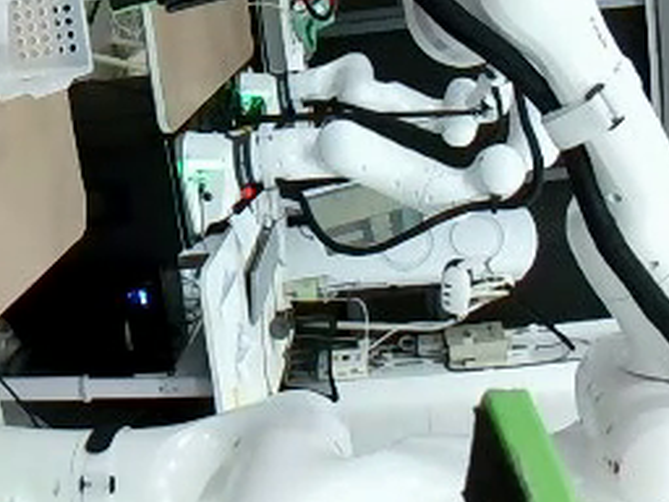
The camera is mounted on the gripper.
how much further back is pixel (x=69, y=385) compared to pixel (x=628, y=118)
1.48 metres
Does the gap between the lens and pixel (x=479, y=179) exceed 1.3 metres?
yep
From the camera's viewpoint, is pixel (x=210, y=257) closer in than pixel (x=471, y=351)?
yep
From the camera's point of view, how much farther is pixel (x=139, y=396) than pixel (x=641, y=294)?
1.49 metres
